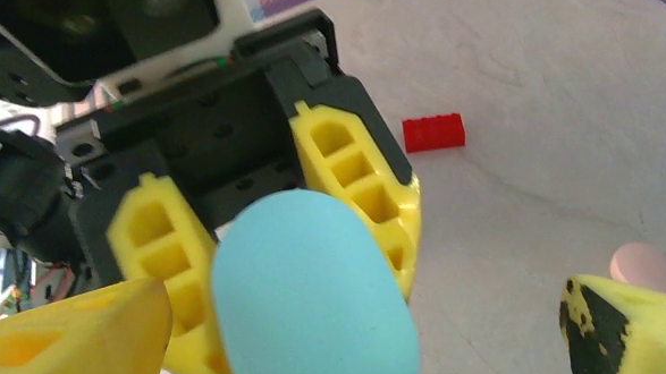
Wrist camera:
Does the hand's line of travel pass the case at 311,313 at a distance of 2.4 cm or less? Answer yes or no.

Yes.

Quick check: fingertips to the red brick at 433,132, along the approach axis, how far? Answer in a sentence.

The forward offset of the red brick at 433,132 from the gripper's fingertips along the approach axis is 35.6 cm.

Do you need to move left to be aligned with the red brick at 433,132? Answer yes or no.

No.

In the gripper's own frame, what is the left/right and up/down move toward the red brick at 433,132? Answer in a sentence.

To line the gripper up with the red brick at 433,132 in its own frame, it should move 7.8 cm to the right and 13.5 cm down.

